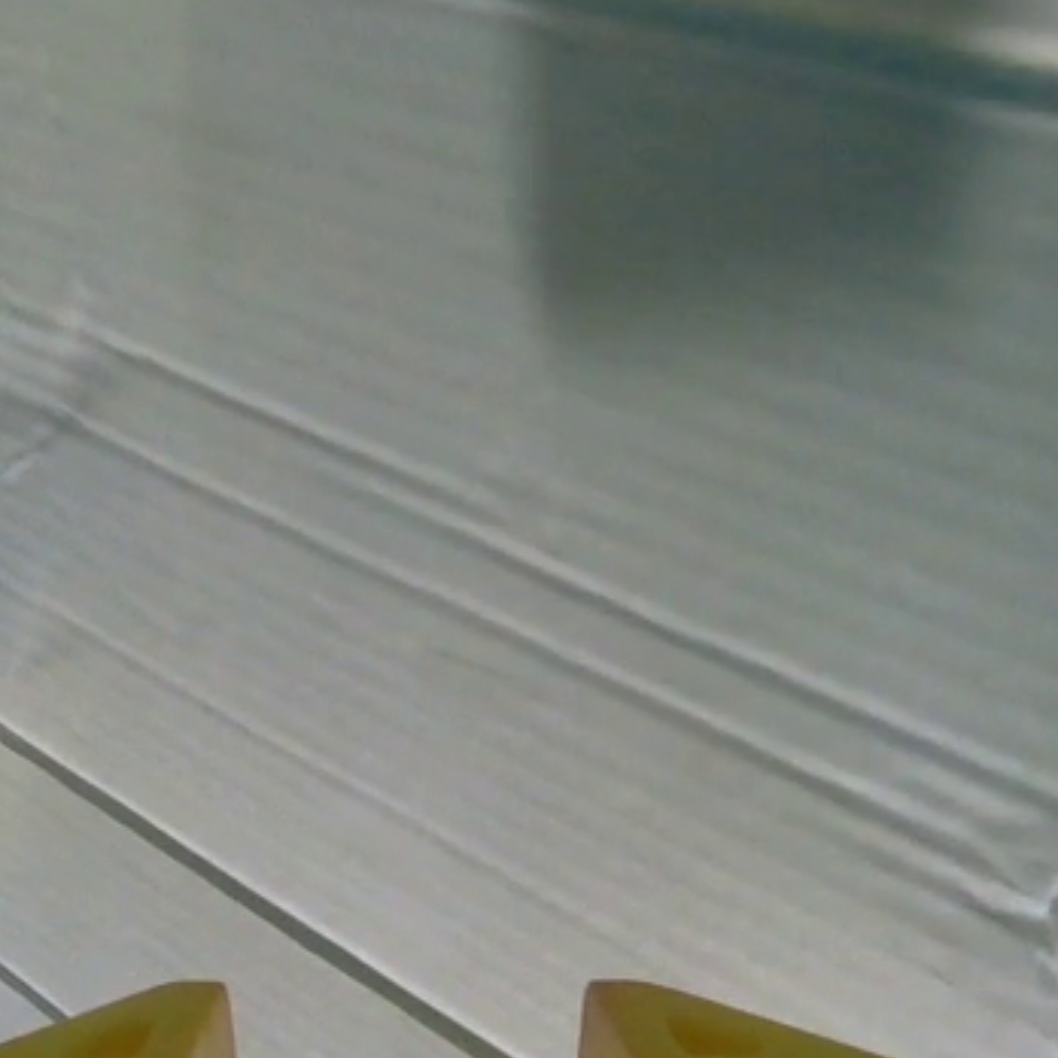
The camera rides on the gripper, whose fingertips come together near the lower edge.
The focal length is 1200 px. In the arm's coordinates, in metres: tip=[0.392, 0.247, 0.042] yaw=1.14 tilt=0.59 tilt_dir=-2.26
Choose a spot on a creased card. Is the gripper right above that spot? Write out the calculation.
Creased card: pixel (624, 463)
Going straight down, the gripper lands at: (569, 872)
Error right in the picture: about 0.005 m
Error up in the picture: about 0.042 m
Picture right, in the arm's axes = (cos(yaw), sin(yaw)) = (cos(1.14), sin(1.14)) = (0.418, 0.909)
Picture up, in the arm's axes = (-sin(yaw), cos(yaw)) = (-0.909, 0.418)
Move = error right * picture right + error up * picture up = 0.005 * (0.418, 0.909) + 0.042 * (-0.909, 0.418) = (-0.036, 0.022) m
Goal = tip + move = (0.392, 0.247) + (-0.036, 0.022) = (0.356, 0.269) m
Distance to move = sqrt((-0.036)^2 + 0.022^2) = 0.042 m
Lined up (within 0.02 m)? 0.042 >= 0.02, so no
